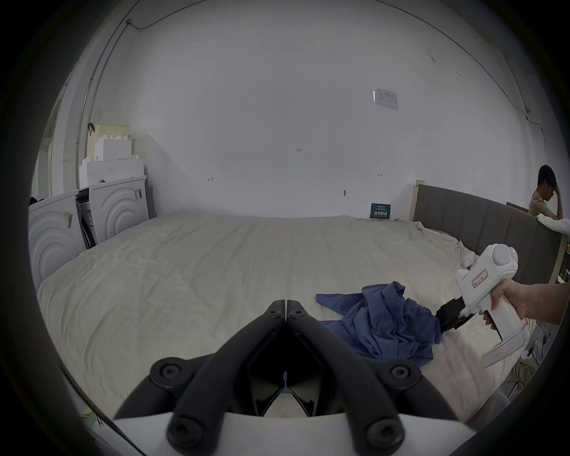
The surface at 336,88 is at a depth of 89 centimeters.
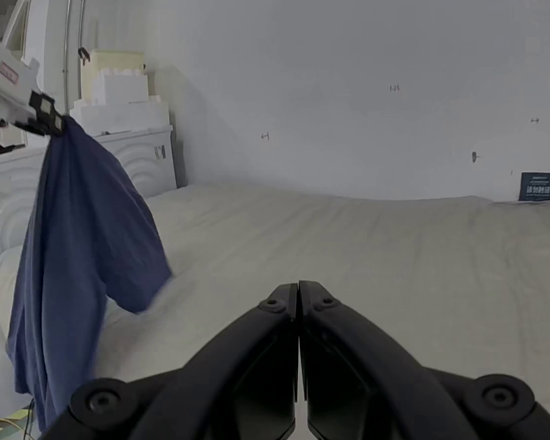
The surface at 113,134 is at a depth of 122 centimeters.
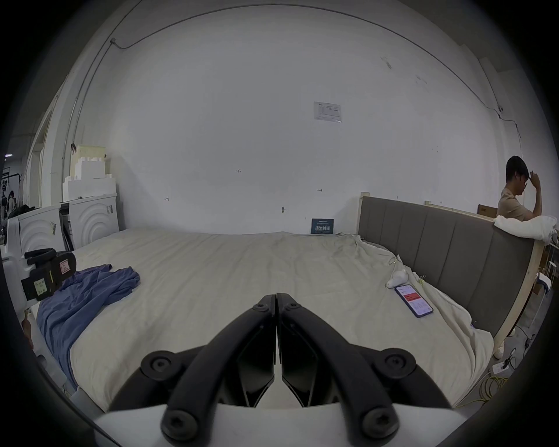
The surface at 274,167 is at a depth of 115 centimeters.
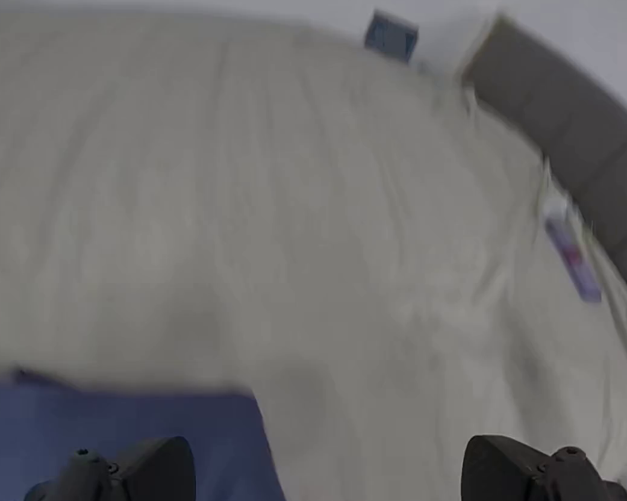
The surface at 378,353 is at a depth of 28 centimeters.
